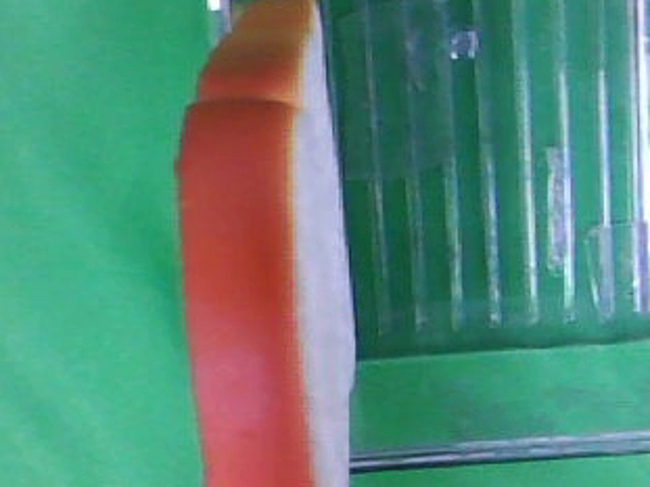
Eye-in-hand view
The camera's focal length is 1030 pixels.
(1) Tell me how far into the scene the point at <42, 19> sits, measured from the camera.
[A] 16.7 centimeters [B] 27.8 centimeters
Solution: B
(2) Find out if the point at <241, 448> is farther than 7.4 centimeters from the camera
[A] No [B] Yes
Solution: B
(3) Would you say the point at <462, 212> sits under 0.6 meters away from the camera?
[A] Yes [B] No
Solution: A
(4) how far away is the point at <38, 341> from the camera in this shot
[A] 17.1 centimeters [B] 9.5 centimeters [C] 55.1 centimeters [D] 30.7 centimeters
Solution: D
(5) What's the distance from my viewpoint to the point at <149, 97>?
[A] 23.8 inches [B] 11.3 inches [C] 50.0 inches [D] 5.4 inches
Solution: B
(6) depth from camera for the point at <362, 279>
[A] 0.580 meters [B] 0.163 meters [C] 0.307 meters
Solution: C
